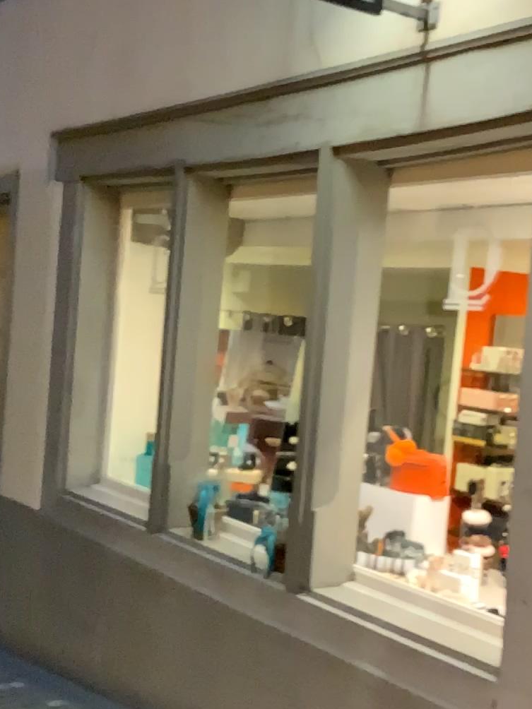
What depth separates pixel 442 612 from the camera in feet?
12.8

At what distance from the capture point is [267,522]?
450cm

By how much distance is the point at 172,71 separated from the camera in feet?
16.3

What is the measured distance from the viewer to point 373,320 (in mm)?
4324

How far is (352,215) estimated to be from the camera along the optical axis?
423cm

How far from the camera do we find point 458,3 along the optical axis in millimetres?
3643

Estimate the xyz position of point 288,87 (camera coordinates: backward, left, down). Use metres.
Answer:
(-4.40, -0.09, -1.03)

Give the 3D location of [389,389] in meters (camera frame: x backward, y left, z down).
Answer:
(-4.36, -0.47, 0.14)

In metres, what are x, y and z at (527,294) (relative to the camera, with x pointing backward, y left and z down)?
(-3.39, -0.77, -0.18)

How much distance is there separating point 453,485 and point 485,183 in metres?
1.56

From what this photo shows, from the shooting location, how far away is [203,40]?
191 inches

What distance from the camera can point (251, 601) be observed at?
14.7ft

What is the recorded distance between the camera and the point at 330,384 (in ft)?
13.9
